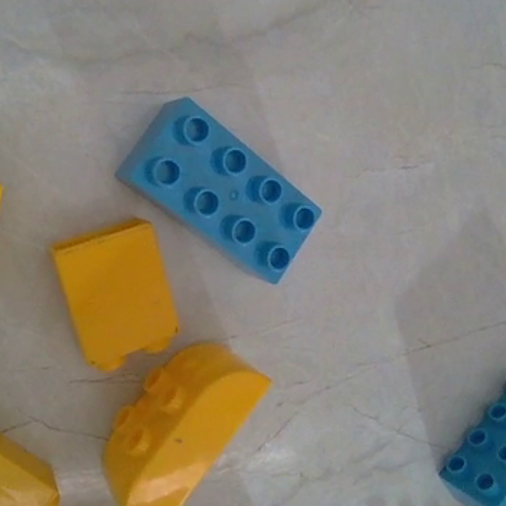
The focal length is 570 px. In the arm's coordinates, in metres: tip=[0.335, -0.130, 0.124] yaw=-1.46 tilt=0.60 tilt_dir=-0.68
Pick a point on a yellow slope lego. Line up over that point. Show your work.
Yellow slope lego: pixel (113, 291)
Going straight down, the gripper lands at: (100, 317)
Error right in the picture ≈ 0.004 m
Error up in the picture ≈ 0.008 m
Picture right, in the arm's axes = (cos(yaw), sin(yaw)) = (cos(-1.46), sin(-1.46)) = (0.111, -0.994)
Picture up, in the arm's axes = (-sin(yaw), cos(yaw)) = (0.994, 0.111)
Move = error right × picture right + error up × picture up = 0.004 × (0.111, -0.994) + 0.008 × (0.994, 0.111) = (0.008, -0.003) m
New position = tip + move = (0.335, -0.130) + (0.008, -0.003) = (0.343, -0.133) m
Distance to move = √(0.008² + (-0.003)²) = 0.009 m
Lined up to begin with (within 0.02 m)? 0.009 < 0.02, so yes
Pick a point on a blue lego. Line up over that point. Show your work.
Blue lego: pixel (218, 189)
Going straight down, the gripper lands at: (100, 317)
Error right in the picture ≈ 0.039 m
Error up in the picture ≈ 0.039 m
Picture right, in the arm's axes = (cos(yaw), sin(yaw)) = (cos(-1.46), sin(-1.46)) = (0.111, -0.994)
Picture up, in the arm's axes = (-sin(yaw), cos(yaw)) = (0.994, 0.111)
Move = error right × picture right + error up × picture up = 0.039 × (0.111, -0.994) + 0.039 × (0.994, 0.111) = (0.043, -0.034) m
New position = tip + move = (0.335, -0.130) + (0.043, -0.034) = (0.378, -0.164) m
Distance to move = √(0.043² + (-0.034)²) = 0.055 m
Lined up to begin with (within 0.02 m)? 0.055 ≥ 0.02, so no
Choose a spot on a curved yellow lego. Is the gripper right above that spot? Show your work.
Curved yellow lego: pixel (179, 437)
Going straight down, the gripper lands at: (100, 317)
Error right in the picture ≈ 0.020 m
Error up in the picture ≈ -0.035 m
Picture right, in the arm's axes = (cos(yaw), sin(yaw)) = (cos(-1.46), sin(-1.46)) = (0.111, -0.994)
Picture up, in the arm's axes = (-sin(yaw), cos(yaw)) = (0.994, 0.111)
Move = error right × picture right + error up × picture up = 0.020 × (0.111, -0.994) + (-0.035) × (0.994, 0.111) = (-0.033, -0.024) m
New position = tip + move = (0.335, -0.130) + (-0.033, -0.024) = (0.302, -0.154) m
Distance to move = √((-0.033)² + (-0.024)²) = 0.041 m
Lined up (within 0.02 m)? 0.041 ≥ 0.02, so no
